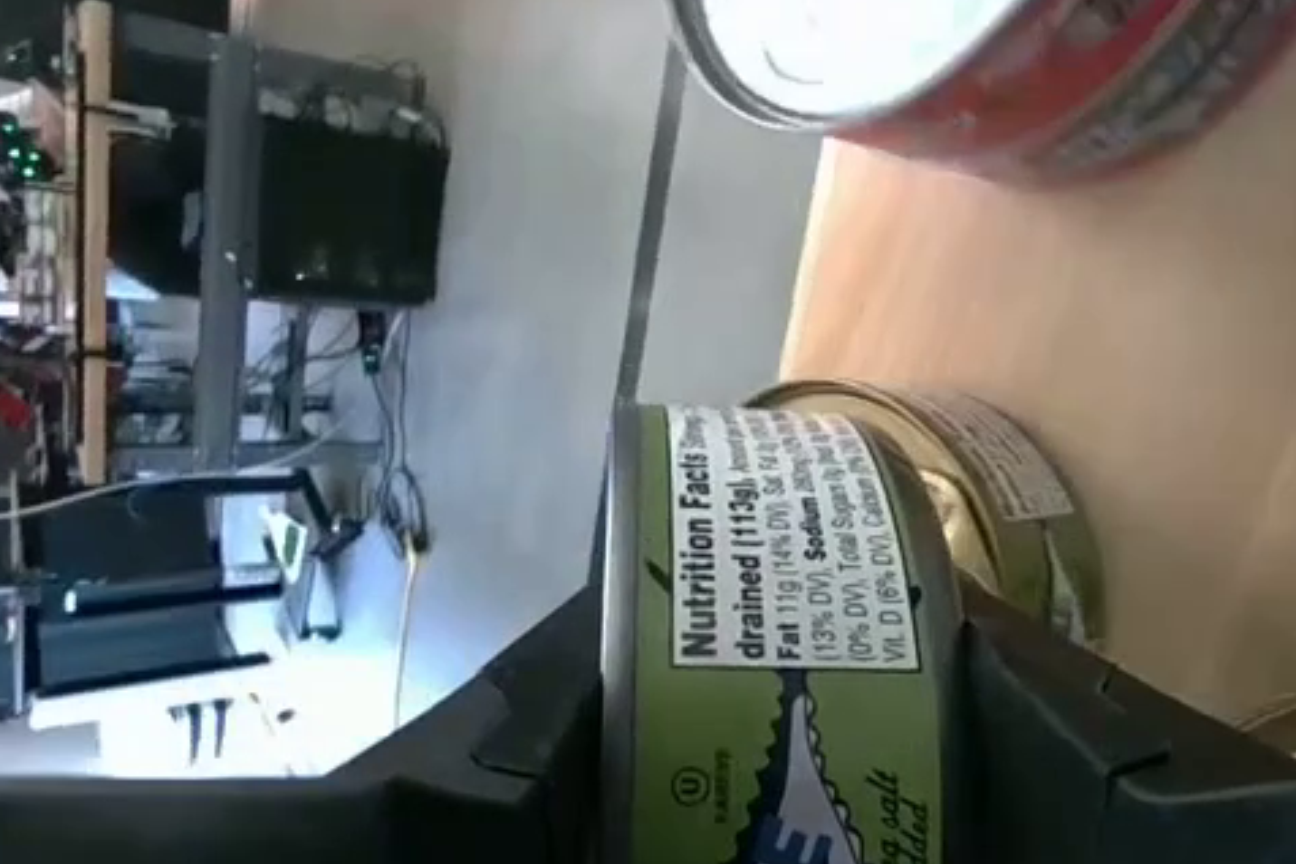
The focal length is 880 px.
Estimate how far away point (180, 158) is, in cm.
259.9
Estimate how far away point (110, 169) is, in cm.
231.2
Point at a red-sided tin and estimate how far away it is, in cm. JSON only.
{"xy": [1028, 66], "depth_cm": 11.3}
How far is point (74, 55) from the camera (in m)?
2.186
